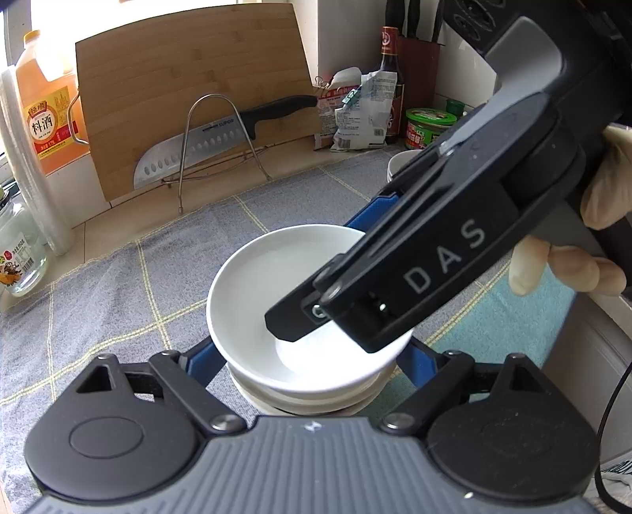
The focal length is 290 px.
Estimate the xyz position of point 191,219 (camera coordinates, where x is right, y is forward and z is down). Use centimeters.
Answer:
(-16.2, 36.6, -6.1)

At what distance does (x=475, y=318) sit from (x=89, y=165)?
557 mm

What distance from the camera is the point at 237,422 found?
6.0cm

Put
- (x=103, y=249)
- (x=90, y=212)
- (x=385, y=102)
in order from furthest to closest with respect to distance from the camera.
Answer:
(x=385, y=102), (x=90, y=212), (x=103, y=249)

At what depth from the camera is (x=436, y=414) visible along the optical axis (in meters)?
0.06

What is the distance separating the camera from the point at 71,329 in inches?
9.40

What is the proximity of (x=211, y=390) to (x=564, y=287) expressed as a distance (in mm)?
422

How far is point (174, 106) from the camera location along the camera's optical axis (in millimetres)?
326

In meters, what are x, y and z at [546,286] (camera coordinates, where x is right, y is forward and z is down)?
(0.292, 0.281, 0.027)

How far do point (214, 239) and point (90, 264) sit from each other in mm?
178

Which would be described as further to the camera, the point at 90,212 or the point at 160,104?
the point at 90,212

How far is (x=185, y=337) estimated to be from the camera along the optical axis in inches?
9.63

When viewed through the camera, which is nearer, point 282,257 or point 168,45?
point 282,257

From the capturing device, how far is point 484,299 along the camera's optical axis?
0.896ft

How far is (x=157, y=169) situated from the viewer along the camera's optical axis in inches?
13.35

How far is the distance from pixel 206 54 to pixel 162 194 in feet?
0.76

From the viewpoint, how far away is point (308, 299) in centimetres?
10.9

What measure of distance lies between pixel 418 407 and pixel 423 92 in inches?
25.12

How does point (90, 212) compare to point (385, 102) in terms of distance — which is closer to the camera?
point (90, 212)

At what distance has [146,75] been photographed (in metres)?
0.29

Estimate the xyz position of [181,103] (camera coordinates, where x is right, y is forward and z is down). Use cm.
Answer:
(-17.9, 32.9, -22.1)

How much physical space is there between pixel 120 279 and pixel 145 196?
0.644 feet

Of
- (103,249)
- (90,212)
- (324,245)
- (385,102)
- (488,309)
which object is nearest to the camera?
(324,245)
